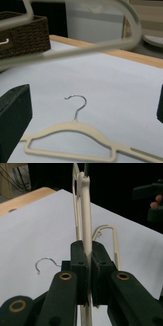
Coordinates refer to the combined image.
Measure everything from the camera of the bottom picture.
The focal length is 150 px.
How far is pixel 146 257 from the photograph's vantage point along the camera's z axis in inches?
17.17

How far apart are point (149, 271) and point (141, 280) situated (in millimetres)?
42

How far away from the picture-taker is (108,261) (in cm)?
8.4

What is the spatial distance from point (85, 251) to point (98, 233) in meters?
0.390

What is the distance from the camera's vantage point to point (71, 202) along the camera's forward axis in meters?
0.588

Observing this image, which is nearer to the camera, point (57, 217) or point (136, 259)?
point (136, 259)

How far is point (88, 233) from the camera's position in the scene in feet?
0.301

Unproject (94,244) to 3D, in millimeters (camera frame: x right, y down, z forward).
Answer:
(9, 0, 108)

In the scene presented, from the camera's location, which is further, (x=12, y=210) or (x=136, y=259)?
(x=12, y=210)

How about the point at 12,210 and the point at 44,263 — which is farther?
the point at 12,210

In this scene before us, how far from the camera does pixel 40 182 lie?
1442 mm

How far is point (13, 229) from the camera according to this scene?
424 mm

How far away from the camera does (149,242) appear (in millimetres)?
488

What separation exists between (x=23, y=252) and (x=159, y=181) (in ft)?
1.178

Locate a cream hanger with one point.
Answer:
[85, 214]

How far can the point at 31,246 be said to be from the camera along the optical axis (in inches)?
15.34

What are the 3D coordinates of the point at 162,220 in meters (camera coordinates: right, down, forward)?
(0.138, -0.041, 0.261)
